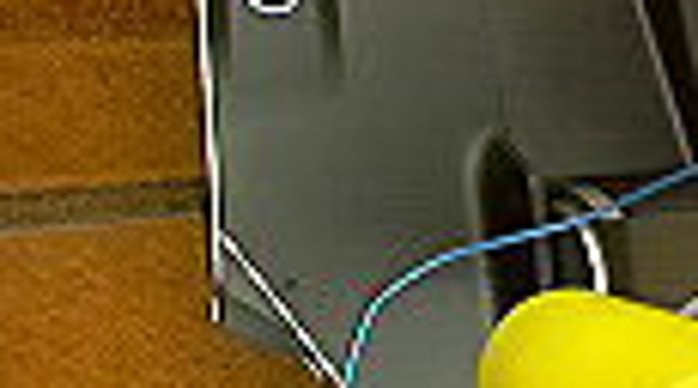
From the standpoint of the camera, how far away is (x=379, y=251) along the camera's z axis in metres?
0.401

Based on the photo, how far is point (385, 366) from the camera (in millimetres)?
383

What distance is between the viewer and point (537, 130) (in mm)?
470

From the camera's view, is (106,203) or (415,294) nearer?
(415,294)

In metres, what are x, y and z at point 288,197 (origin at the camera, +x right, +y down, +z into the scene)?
(-0.043, 0.002, 0.407)

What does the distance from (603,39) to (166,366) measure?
611 mm

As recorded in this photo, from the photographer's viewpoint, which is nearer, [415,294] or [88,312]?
[415,294]

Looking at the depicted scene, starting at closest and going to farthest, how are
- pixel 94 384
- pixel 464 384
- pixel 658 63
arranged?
1. pixel 464 384
2. pixel 658 63
3. pixel 94 384

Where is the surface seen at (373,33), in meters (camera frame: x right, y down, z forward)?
(0.020, -0.127, 0.441)

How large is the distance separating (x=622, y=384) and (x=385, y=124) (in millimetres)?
326

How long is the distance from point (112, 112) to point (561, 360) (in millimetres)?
694

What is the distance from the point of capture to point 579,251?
13.31 inches

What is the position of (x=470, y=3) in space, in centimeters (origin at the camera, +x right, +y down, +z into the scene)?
(10.1, -15.8, 45.3)

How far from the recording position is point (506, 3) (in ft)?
1.644

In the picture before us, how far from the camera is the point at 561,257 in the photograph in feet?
1.164

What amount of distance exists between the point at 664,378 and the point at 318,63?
36.3 cm

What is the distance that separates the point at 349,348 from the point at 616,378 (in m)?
0.281

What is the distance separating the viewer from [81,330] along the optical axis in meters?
0.686

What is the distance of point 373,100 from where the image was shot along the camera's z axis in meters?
0.429

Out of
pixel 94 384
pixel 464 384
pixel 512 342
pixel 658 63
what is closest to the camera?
pixel 512 342

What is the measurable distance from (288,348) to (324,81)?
0.202 meters

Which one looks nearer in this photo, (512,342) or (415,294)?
(512,342)

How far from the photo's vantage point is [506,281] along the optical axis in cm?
39.5
